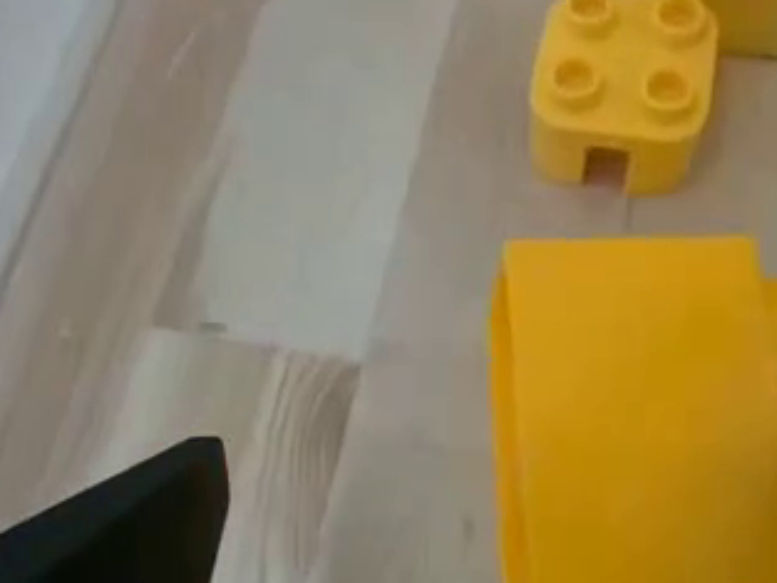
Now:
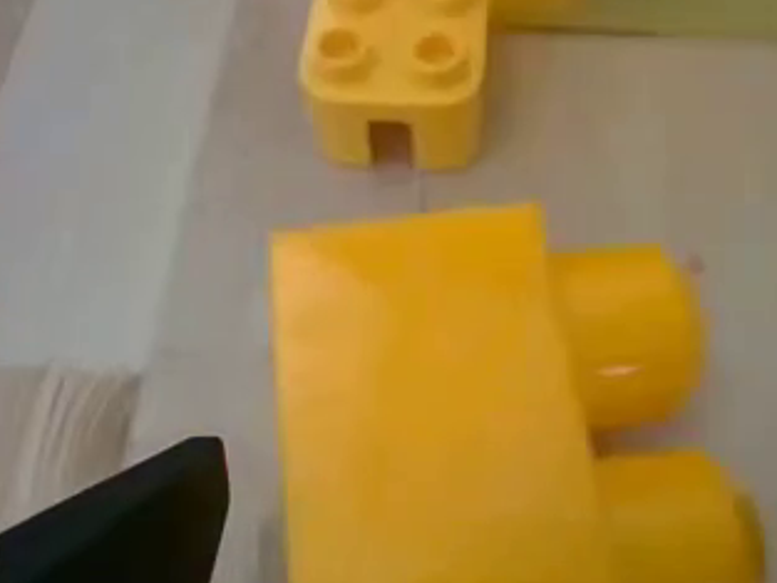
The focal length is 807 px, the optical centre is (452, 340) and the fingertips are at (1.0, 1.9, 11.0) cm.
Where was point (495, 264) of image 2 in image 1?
[707, 290]
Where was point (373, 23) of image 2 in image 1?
[606, 52]
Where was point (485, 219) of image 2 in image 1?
[702, 247]
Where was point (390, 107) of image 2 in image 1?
[614, 137]
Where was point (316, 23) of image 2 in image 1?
[549, 48]
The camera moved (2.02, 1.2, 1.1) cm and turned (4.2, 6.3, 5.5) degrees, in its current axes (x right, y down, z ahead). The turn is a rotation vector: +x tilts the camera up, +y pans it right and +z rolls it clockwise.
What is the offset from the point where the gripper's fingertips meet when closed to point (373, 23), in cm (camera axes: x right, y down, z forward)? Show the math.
In image 1: (606, 52)
Lens distortion: small
Corrected for the turn = (606, 52) rotated by (-4.2, -6.3, -5.5) degrees = (489, 112)
Parallax in x = 489 - 373 = 116 px
Pixels from centre = 489 - 452 = 37 px
Depth = (focal length × move right - pixels from centre × move ahead) / parallax = (807 × 2.02 - 37 × 1.1) / 116 = (1630.14 - 40.7) / 116 = 1589.44 / 116 = 13.7 cm
Right of the camera = (x - centre x) × depth / focal length = (373 - 452) × 13.7 / 807 = -1.3 cm
Down from the camera = (y - centre y) × depth / focal length = (23 - 340) × 13.7 / 807 = -5.4 cm
Offset = (right, down, depth) - fingertips = (-1.3, -5.4, 13.7) - (1.0, 1.9, 11.0) = (-2.3, -7.3, 2.7) cm
Between the fingers? no
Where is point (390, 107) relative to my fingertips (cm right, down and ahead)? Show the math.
In image 1: (614, 137)
Lens distortion: small
Corrected for the turn = (614, 137) rotated by (-4.2, -6.3, -5.5) degrees = (505, 191)
Parallax in x = 505 - 390 = 115 px
Pixels from centre = 505 - 452 = 53 px
Depth = (focal length × move right - pixels from centre × move ahead) / parallax = (807 × 2.02 - 53 × 1.1) / 115 = (1630.14 - 58.3) / 115 = 1571.84 / 115 = 13.7 cm
Right of the camera = (x - centre x) × depth / focal length = (390 - 452) × 13.7 / 807 = -1.1 cm
Down from the camera = (y - centre y) × depth / focal length = (107 - 340) × 13.7 / 807 = -4.0 cm
Offset = (right, down, depth) - fingertips = (-1.1, -4.0, 13.7) - (1.0, 1.9, 11.0) = (-2.1, -5.9, 2.7) cm
Between the fingers? no
